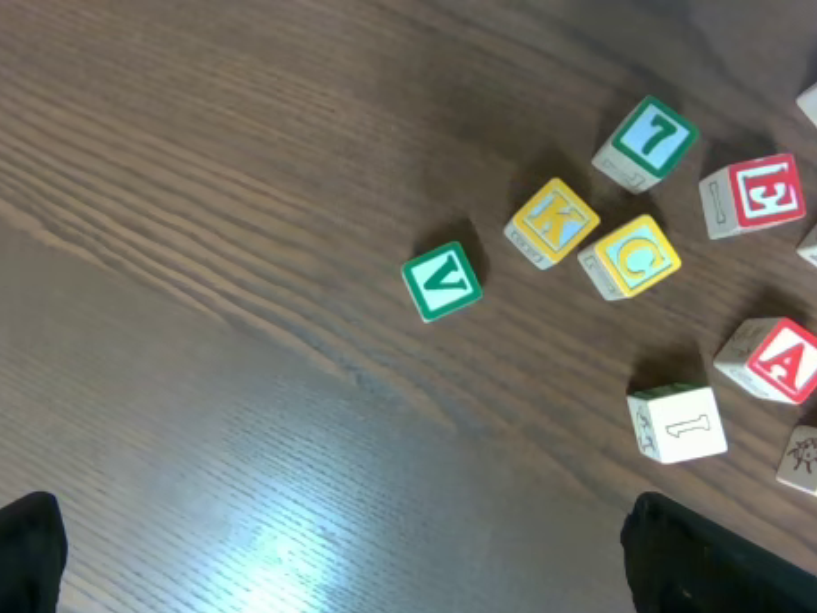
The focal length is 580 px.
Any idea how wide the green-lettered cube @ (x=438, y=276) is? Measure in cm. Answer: Roughly 3.1 centimetres.
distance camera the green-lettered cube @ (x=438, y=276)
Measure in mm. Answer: Roughly 280 millimetres.
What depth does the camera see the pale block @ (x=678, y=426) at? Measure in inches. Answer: Roughly 10.4 inches.
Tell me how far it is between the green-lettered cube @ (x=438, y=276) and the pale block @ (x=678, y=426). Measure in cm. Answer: Roughly 12.9 centimetres.
